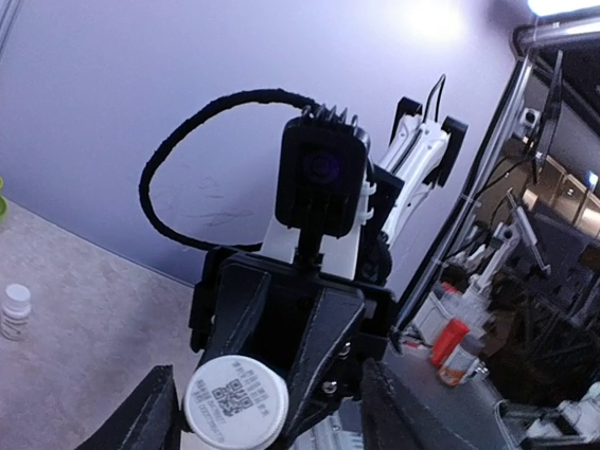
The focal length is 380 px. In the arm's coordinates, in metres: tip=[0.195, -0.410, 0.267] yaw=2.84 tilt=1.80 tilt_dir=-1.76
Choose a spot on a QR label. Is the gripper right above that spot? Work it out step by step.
QR label: at (232, 397)
Going straight down, the gripper lands at: (269, 381)
Error right in the picture ≈ -0.010 m
Error up in the picture ≈ -0.008 m
Picture right, in the arm's axes = (cos(yaw), sin(yaw)) = (cos(2.84), sin(2.84)) = (-0.955, 0.297)
Picture up, in the arm's axes = (-sin(yaw), cos(yaw)) = (-0.297, -0.955)
Move = error right * picture right + error up * picture up = -0.010 * (-0.955, 0.297) + (-0.008) * (-0.297, -0.955) = (0.012, 0.005) m
Goal = tip + move = (0.195, -0.410) + (0.012, 0.005) = (0.207, -0.405) m
Distance to move = sqrt(0.012^2 + 0.005^2) = 0.013 m
Lined up (within 0.02 m)? 0.013 < 0.02, so yes
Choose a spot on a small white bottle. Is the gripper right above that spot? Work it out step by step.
Small white bottle: at (17, 295)
Going straight down, the gripper lands at: (269, 381)
Error right in the picture ≈ -0.204 m
Error up in the picture ≈ 0.217 m
Picture right, in the arm's axes = (cos(yaw), sin(yaw)) = (cos(2.84), sin(2.84)) = (-0.955, 0.297)
Picture up, in the arm's axes = (-sin(yaw), cos(yaw)) = (-0.297, -0.955)
Move = error right * picture right + error up * picture up = -0.204 * (-0.955, 0.297) + 0.217 * (-0.297, -0.955) = (0.130, -0.268) m
Goal = tip + move = (0.195, -0.410) + (0.130, -0.268) = (0.325, -0.678) m
Distance to move = sqrt(0.130^2 + (-0.268)^2) = 0.298 m
Lined up (within 0.02 m)? 0.298 >= 0.02, so no
